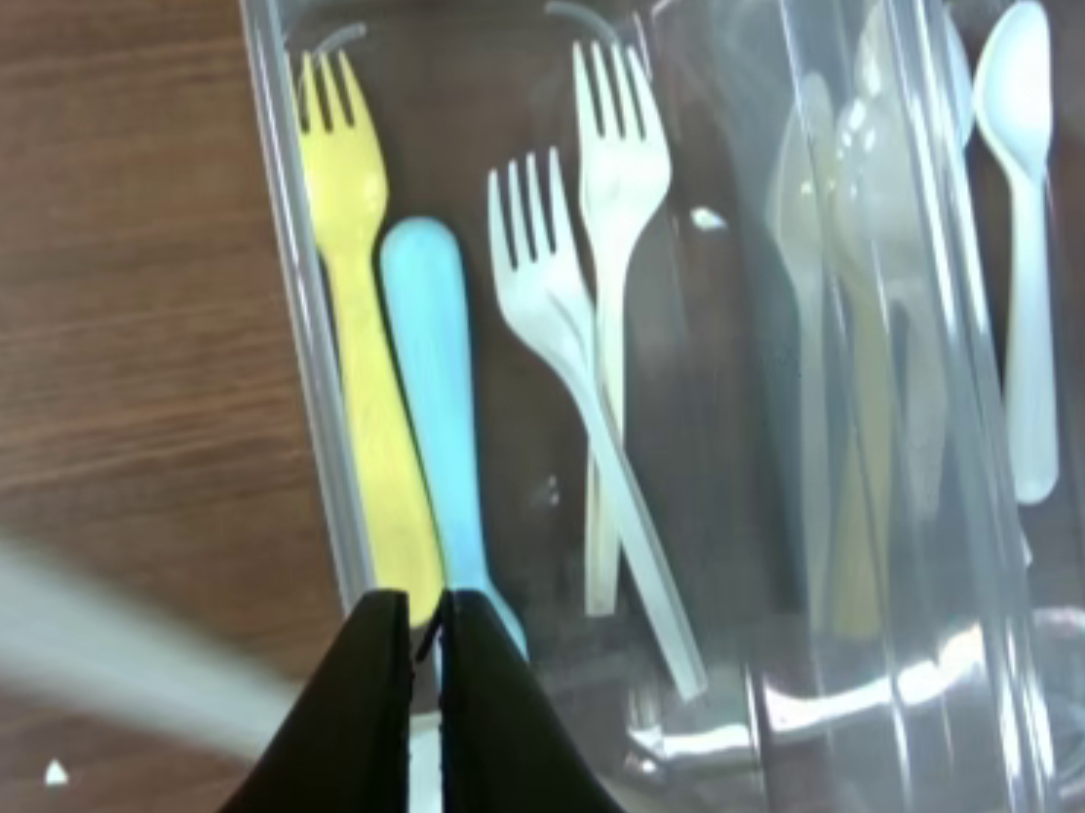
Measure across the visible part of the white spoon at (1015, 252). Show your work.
Real size ~ 16.2 cm
Opposite edges: (1012, 7), (1019, 501)
Apparent size = sqrt((1019 - 1012)**2 + (501 - 7)**2) = 494 px
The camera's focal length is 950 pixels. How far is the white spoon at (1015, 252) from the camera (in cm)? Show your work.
Depth = focal length * real size / apparent size = 950 * 16.2 / 494 = 31.2 cm
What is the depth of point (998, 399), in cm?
30.6
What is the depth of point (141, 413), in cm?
25.8
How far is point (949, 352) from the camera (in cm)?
29.7
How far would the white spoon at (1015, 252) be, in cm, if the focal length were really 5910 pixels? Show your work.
Depth = focal length * real size / apparent size = 5910 * 16.2 / 494 = 193.8 cm
